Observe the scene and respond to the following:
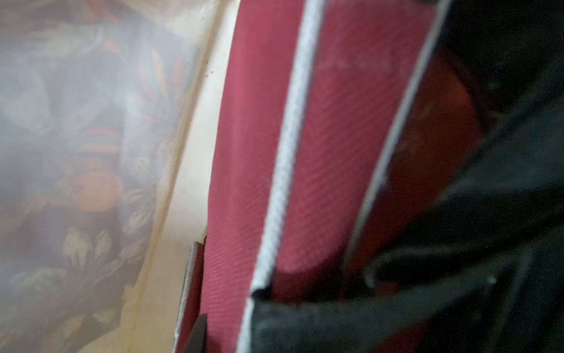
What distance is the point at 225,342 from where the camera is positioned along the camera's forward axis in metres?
0.068

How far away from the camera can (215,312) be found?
0.078 meters

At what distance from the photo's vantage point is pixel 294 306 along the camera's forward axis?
60 mm

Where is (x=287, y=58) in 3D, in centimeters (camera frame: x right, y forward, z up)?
(0.1, 6.0, 2.5)

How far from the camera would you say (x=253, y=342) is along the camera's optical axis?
0.197 ft

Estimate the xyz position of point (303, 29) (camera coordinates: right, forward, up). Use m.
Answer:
(0.004, 0.056, 0.029)

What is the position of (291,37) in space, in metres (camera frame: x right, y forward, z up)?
(0.002, 0.059, 0.029)

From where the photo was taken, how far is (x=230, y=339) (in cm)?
6.7

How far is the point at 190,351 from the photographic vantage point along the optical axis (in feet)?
0.232

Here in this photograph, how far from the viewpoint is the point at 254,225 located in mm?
66

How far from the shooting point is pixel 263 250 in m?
0.063

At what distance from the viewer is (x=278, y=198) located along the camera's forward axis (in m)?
0.061
